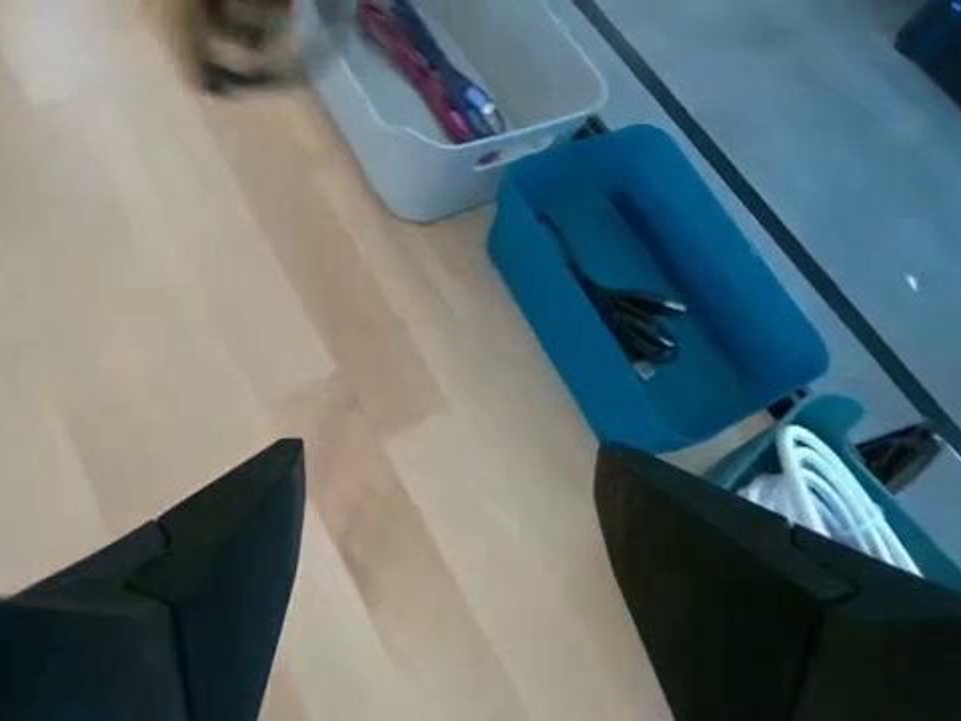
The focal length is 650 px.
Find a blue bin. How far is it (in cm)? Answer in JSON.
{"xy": [659, 241], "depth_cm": 43.8}
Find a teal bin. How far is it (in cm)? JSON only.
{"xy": [827, 413], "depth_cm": 34.3}
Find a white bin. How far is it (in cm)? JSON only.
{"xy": [507, 43], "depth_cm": 44.6}
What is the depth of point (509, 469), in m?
0.363
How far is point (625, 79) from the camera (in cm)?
182.0
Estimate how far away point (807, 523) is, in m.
0.275
